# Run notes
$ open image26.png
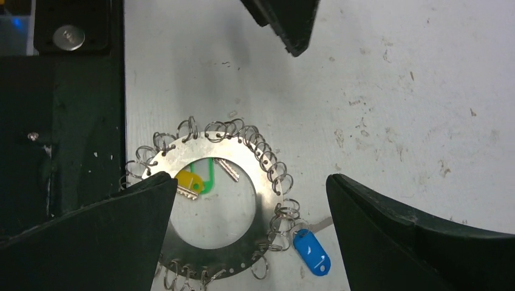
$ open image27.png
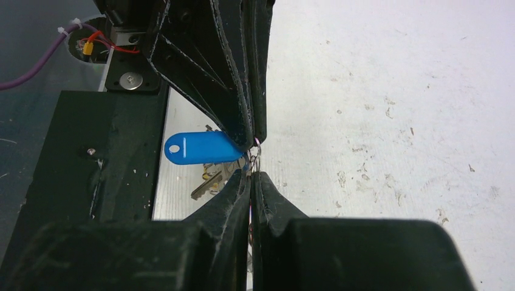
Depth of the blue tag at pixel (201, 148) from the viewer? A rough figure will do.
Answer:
I'd say 158 mm.
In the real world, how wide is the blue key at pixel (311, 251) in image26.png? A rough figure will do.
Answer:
About 22 mm, judging by the image.
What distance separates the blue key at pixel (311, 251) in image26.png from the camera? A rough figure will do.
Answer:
252 mm or so.
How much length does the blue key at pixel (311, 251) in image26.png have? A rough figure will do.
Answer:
51 mm end to end.
